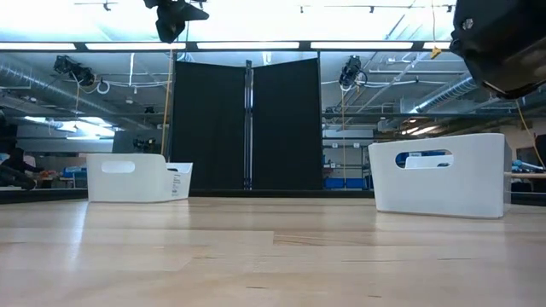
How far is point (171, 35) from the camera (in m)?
0.537
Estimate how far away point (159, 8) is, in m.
0.478
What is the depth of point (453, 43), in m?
0.149
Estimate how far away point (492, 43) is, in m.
0.136
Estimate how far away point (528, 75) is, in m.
0.152
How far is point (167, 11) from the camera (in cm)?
47.5
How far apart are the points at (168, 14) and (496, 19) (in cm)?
47.8
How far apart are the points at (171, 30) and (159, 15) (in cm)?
4.6
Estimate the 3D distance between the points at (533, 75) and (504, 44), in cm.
3.5
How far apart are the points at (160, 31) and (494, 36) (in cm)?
51.4
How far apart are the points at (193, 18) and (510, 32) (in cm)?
45.5
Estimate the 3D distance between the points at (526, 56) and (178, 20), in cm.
48.1
